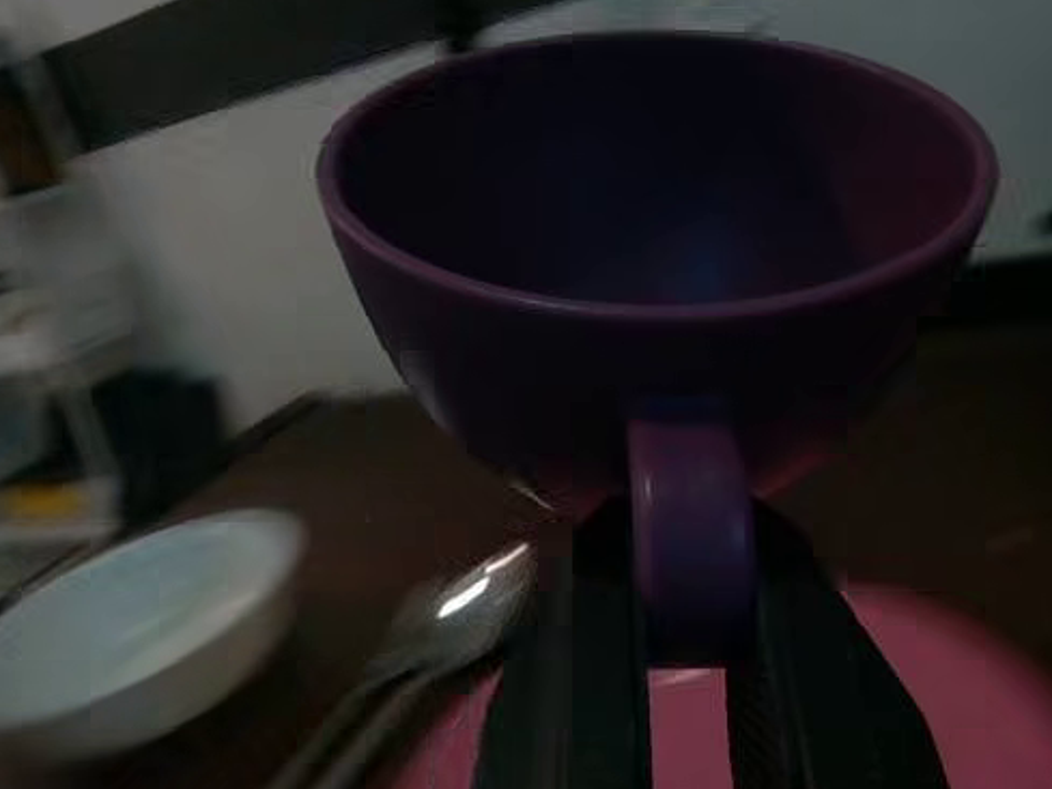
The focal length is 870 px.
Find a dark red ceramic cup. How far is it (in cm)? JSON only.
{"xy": [646, 256], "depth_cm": 17.1}
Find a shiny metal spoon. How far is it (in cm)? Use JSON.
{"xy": [450, 624], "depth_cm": 39.9}
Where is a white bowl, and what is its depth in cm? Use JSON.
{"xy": [121, 650], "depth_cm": 44.1}
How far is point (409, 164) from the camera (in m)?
0.142
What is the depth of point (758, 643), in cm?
7.8
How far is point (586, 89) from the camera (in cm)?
15.5
